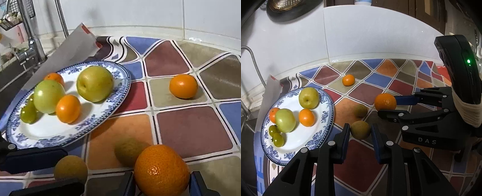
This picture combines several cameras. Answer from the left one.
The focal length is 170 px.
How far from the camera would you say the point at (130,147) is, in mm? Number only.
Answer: 146
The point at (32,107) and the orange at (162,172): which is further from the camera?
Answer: point at (32,107)
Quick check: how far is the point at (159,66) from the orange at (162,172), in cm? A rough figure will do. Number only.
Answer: 22
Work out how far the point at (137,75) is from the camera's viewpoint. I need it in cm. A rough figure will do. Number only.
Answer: 28
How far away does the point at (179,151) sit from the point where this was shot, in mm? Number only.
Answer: 150
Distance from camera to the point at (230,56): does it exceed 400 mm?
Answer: No.
